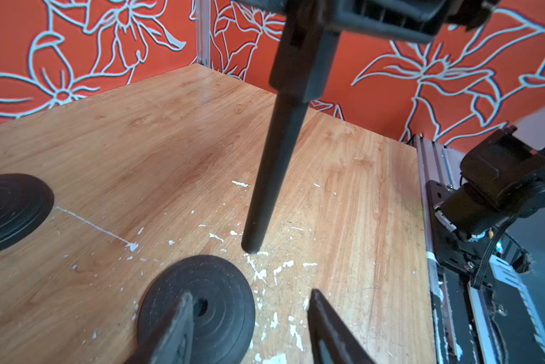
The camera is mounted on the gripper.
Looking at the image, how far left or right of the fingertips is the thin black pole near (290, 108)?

right 0.018 m

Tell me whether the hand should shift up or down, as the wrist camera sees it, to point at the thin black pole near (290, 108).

up

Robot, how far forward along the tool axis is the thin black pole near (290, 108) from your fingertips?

around 0.036 m

